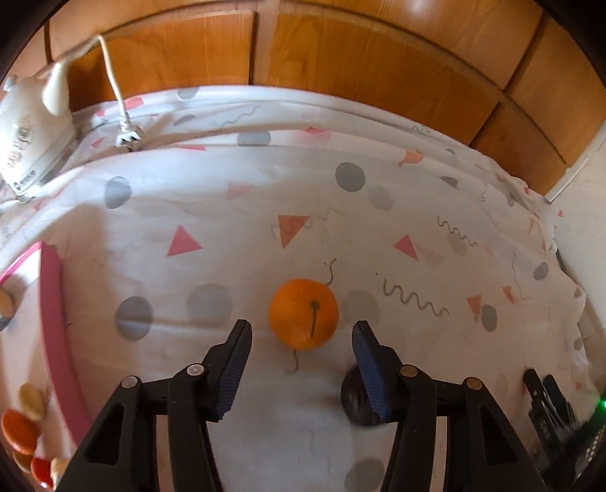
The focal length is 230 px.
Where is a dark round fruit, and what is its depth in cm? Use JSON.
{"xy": [354, 397], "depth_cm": 11.1}
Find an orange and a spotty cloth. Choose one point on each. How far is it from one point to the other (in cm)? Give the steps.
Orange: at (303, 313), depth ≈ 11.7 cm
Spotty cloth: at (379, 235), depth ≈ 19.2 cm
Difference in the image plane ≈ 8.3 cm
Depth difference = 19.2 − 11.7 = 7.5 cm
Straight-line distance = √(difference in the image plane² + depth difference²) = √(8.3² + 7.5²) = 11.2 cm
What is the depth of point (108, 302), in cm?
11.9
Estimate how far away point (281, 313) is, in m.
0.12
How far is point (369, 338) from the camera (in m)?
0.09
